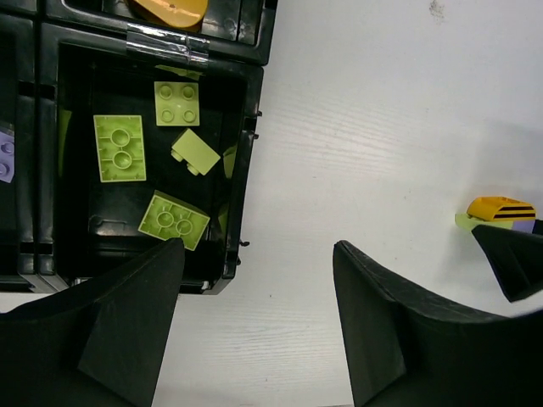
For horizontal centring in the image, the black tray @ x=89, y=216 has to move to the right.
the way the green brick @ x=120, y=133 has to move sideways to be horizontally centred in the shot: right.
